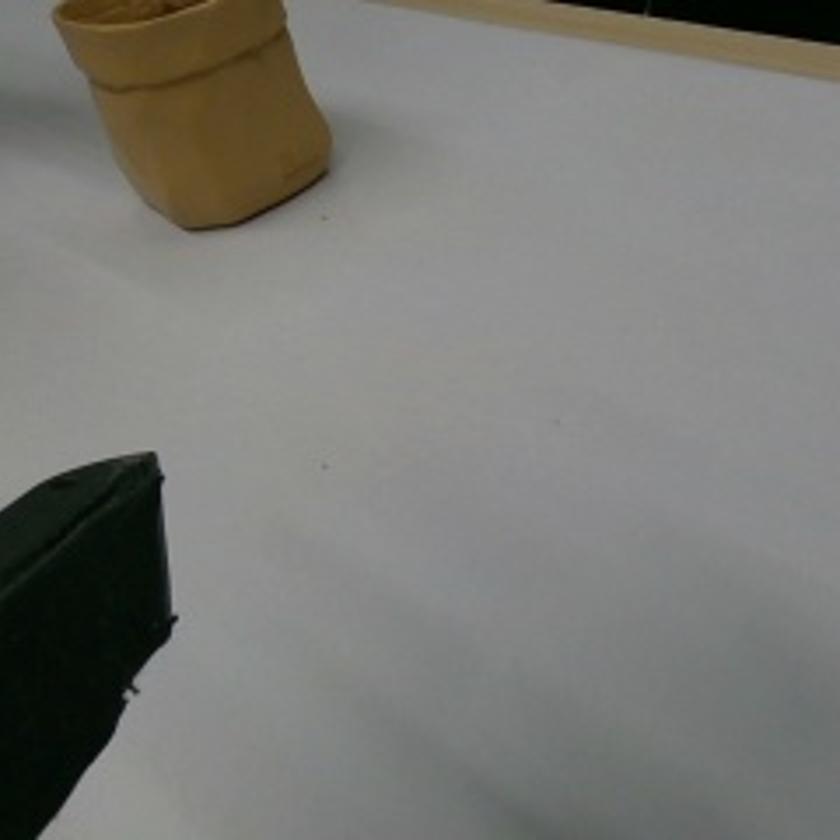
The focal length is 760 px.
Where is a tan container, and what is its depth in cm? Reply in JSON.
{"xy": [211, 117], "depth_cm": 26.7}
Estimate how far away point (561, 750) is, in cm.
14.9
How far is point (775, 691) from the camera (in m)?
0.153
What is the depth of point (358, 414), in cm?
22.0
